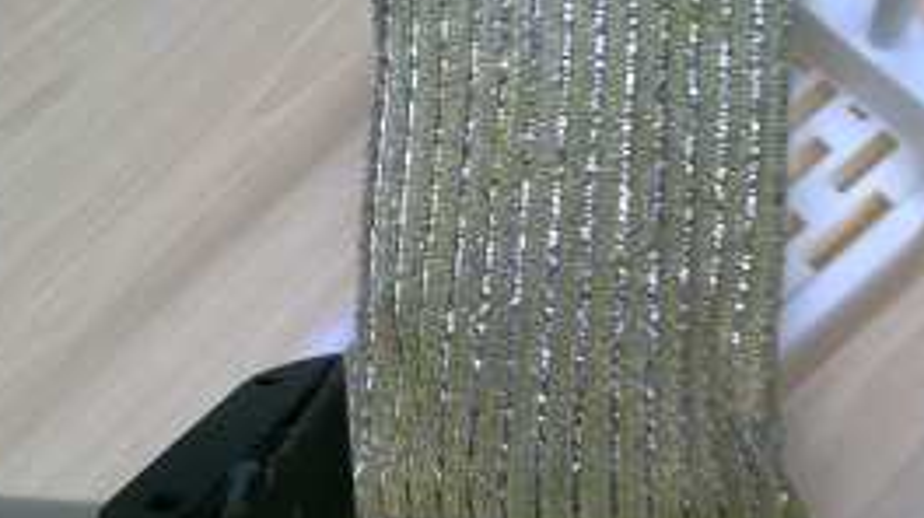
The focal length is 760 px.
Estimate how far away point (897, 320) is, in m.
0.168
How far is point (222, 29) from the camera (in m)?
0.218
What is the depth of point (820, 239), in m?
0.162
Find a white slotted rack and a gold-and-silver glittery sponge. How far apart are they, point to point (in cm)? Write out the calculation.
White slotted rack: at (887, 152), depth ≈ 16.2 cm
Gold-and-silver glittery sponge: at (579, 257), depth ≈ 14.9 cm
Gap across the image ≈ 7.0 cm
Depth gap = 16.2 − 14.9 = 1.3 cm
Total distance = √(gap across the image² + depth gap²) = √(7.0² + 1.3²) = 7.1 cm
